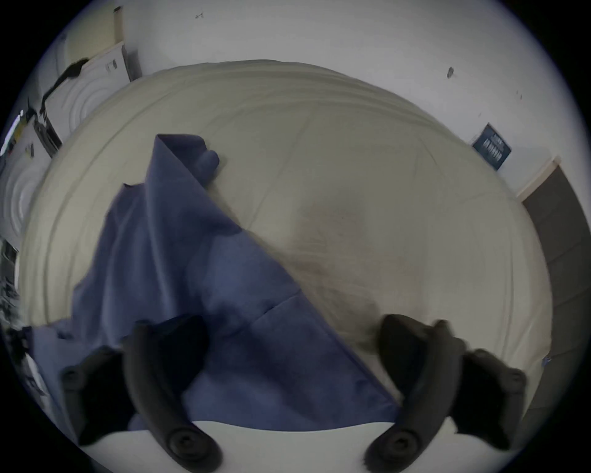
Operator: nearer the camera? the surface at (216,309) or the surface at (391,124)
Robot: the surface at (216,309)
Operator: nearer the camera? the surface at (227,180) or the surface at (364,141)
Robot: the surface at (227,180)
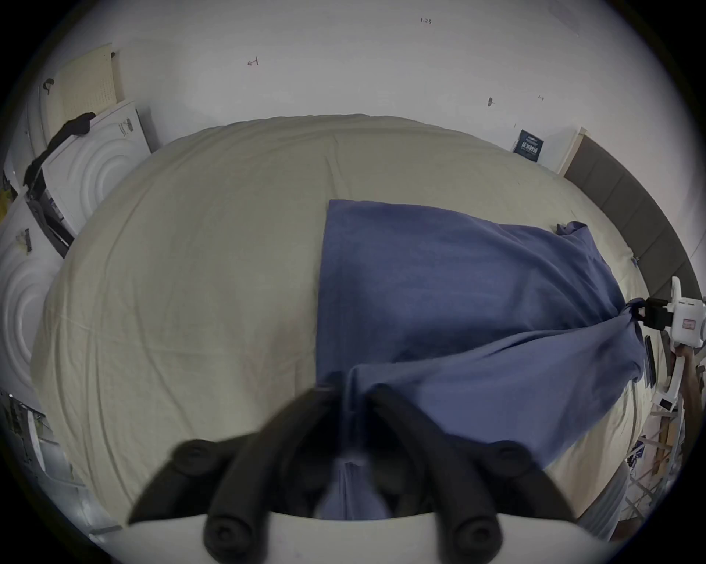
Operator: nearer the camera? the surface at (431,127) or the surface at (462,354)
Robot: the surface at (462,354)
